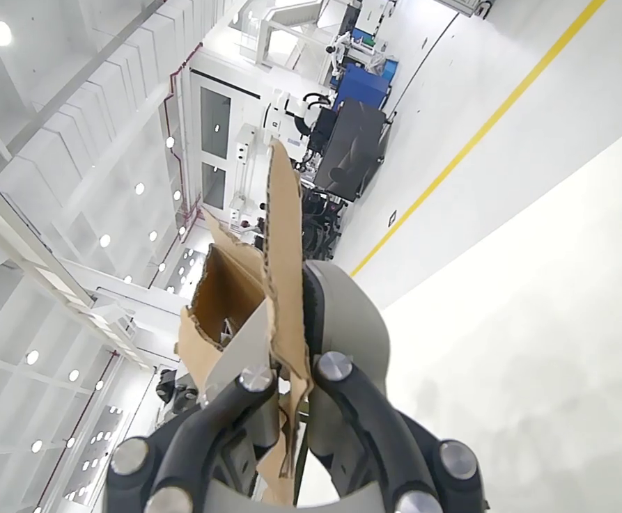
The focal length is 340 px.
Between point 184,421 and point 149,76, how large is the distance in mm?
5073

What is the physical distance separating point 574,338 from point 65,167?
15.789 feet

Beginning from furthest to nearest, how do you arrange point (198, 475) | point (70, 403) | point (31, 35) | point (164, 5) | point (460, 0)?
point (70, 403) > point (164, 5) > point (31, 35) > point (460, 0) > point (198, 475)

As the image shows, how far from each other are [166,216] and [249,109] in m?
2.684

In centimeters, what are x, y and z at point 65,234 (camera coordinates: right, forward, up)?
(-343.9, 451.3, 31.4)

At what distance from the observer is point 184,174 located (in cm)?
619.9

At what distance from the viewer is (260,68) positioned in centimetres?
475.3

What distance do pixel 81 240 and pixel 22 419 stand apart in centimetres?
275.8

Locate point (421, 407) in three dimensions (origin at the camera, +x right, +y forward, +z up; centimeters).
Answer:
(13.6, 38.8, -18.5)

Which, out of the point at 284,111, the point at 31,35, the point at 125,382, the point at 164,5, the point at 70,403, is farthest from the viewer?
the point at 125,382

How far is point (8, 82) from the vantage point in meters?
3.297

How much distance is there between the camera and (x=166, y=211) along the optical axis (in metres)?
6.353

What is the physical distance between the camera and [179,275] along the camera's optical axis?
6.313m

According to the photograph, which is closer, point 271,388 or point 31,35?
point 271,388

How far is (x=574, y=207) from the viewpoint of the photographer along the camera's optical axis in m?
0.286

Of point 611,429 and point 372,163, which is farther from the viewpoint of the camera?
point 372,163

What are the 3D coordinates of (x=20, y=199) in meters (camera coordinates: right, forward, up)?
(-3.126, 3.432, 0.628)

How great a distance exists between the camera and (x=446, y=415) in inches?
13.40

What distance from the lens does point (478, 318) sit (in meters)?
0.358

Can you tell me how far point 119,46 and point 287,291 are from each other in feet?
16.121

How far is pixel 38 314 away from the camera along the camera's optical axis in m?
4.429

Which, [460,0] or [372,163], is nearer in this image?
[460,0]

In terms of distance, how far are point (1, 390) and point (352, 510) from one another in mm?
5899
